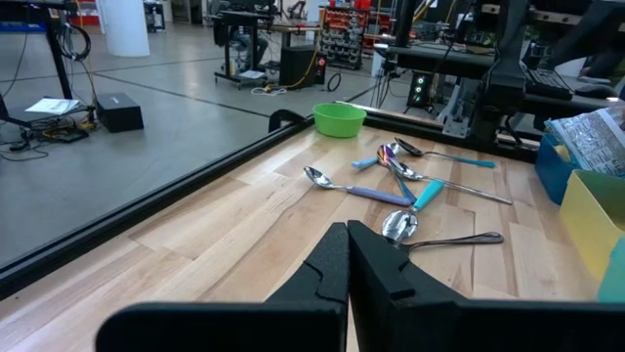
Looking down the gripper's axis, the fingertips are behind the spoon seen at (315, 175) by 14.6 in.
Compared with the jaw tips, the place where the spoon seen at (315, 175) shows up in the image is higher.
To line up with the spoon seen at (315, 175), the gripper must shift left.
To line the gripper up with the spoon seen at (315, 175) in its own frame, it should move 0.4 in left and 4.3 in down.
